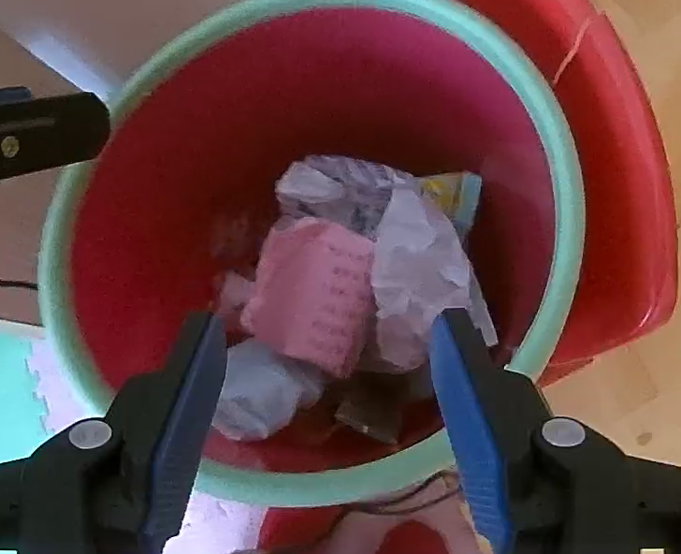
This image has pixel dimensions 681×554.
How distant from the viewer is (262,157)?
14.59 inches

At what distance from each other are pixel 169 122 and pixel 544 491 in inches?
11.46

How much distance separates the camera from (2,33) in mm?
516

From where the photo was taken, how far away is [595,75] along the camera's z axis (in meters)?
0.236

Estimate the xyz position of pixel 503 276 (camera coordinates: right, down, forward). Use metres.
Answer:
(0.094, 0.001, 0.327)

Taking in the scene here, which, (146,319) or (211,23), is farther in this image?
(146,319)

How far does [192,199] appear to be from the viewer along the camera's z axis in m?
0.361

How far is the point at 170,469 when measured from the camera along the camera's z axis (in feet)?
0.275

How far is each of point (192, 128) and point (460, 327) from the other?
25.8 cm

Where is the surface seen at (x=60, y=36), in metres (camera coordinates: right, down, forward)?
(-0.349, -0.285, 0.605)

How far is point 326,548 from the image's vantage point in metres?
0.704

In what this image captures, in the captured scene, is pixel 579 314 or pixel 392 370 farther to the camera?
pixel 392 370

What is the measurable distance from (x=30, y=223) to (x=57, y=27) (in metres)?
0.283

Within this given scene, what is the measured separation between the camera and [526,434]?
0.084 metres

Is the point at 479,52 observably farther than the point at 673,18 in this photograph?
No

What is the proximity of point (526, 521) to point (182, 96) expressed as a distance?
0.958ft

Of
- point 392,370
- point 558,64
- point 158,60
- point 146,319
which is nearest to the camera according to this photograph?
point 558,64

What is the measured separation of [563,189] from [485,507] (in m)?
0.180

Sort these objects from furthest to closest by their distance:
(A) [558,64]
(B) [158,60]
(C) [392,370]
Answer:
1. (C) [392,370]
2. (B) [158,60]
3. (A) [558,64]

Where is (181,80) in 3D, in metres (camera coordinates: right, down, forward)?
(-0.089, -0.107, 0.296)

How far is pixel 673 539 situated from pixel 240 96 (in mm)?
314

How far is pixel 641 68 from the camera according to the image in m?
0.693

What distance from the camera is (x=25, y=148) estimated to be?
119mm
